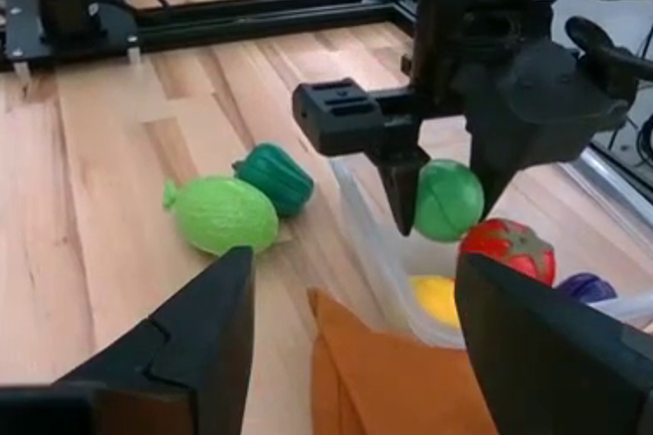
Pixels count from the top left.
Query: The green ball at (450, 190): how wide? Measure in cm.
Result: 3.9 centimeters
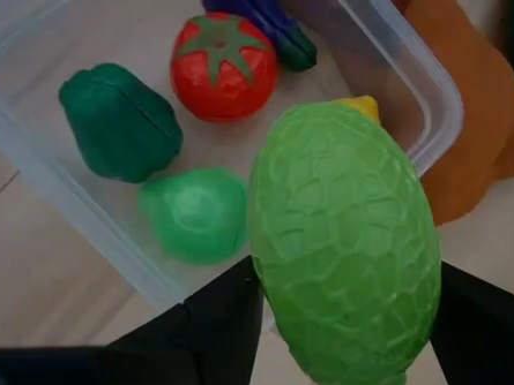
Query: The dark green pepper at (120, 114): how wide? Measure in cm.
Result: 4.3 centimeters
